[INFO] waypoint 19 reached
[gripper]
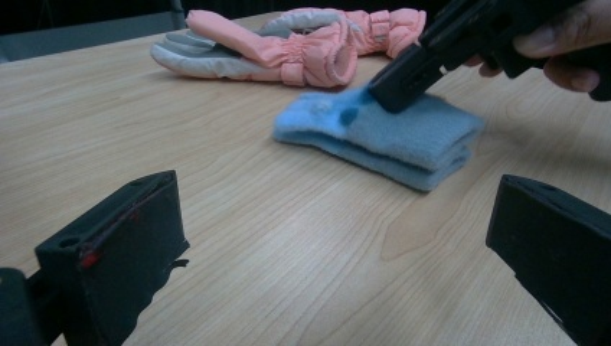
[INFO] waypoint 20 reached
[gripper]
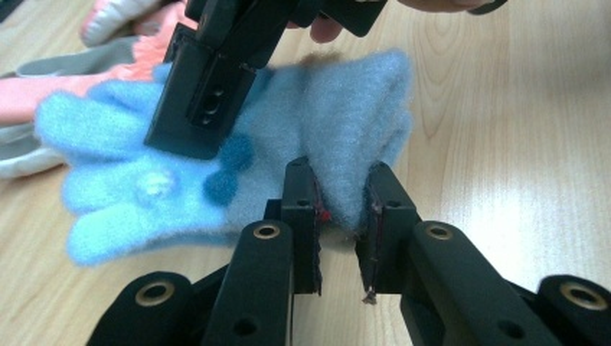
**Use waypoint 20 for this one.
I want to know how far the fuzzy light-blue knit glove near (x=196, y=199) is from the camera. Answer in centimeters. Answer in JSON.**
{"value_cm": 9.8}

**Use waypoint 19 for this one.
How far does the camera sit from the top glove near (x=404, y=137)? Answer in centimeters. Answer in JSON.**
{"value_cm": 19.0}

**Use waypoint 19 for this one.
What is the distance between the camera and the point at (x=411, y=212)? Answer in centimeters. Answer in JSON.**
{"value_cm": 18.1}

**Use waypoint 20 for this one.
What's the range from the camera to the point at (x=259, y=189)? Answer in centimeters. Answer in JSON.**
{"value_cm": 10.0}

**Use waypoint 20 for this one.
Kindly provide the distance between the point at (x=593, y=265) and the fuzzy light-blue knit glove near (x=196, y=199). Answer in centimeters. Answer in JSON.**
{"value_cm": 19.4}

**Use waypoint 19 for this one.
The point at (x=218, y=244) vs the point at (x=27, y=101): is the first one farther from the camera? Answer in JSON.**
{"value": false}

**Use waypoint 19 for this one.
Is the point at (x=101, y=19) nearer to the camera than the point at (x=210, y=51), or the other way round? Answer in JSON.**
{"value": "point at (x=210, y=51)"}

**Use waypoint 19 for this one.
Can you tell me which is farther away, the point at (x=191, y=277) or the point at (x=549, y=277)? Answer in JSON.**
{"value": "point at (x=191, y=277)"}

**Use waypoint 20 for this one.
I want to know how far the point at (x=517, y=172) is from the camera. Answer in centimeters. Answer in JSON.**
{"value_cm": 18.7}

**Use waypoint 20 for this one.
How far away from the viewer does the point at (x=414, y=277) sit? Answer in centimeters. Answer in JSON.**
{"value_cm": 7.4}

